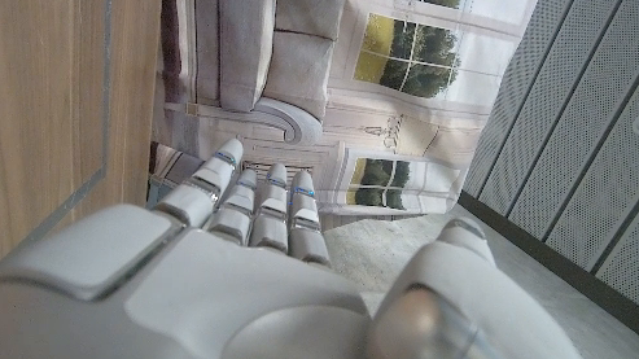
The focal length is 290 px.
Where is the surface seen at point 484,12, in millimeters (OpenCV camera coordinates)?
(411, -385, 721)

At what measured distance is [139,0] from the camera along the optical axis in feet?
1.58

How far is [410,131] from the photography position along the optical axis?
0.86m

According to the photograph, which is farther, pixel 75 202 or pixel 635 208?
pixel 635 208

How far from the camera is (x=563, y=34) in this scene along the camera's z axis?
1.29 meters

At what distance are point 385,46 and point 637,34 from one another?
1104 millimetres

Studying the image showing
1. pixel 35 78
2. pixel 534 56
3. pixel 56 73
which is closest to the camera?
pixel 35 78

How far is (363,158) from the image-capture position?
2.748 ft

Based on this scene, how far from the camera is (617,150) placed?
42.82 inches

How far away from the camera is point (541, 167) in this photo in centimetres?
133.5

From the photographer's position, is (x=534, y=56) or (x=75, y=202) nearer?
(x=75, y=202)

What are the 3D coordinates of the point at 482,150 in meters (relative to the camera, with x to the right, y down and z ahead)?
(0.924, -0.148, 1.624)

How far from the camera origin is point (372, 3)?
26.08 inches

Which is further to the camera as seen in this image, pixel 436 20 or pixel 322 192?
pixel 322 192

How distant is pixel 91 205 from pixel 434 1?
31.20 inches

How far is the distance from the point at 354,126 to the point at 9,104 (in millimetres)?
677

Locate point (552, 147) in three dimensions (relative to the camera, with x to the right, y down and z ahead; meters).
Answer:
(1.057, -0.135, 1.298)

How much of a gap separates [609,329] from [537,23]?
1.24 m

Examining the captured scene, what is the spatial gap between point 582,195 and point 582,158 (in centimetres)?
13.9

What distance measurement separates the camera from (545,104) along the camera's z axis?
133.8 cm

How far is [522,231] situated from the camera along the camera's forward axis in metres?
1.39

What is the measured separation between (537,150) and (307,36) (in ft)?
4.14

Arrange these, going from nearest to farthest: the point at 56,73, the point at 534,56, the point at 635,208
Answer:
the point at 56,73, the point at 635,208, the point at 534,56
